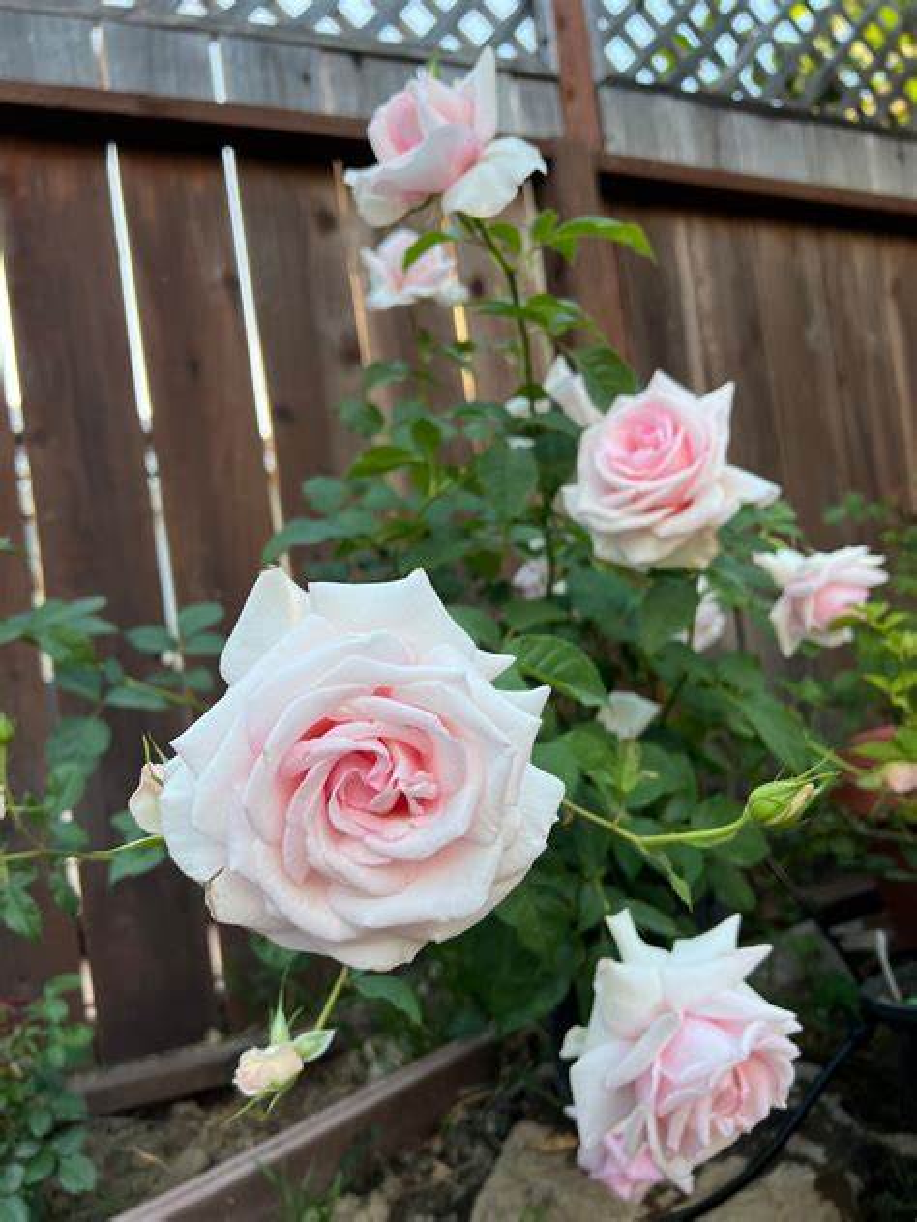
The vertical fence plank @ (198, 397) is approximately 13 cm in width.
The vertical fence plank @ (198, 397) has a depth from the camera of 267 cm.
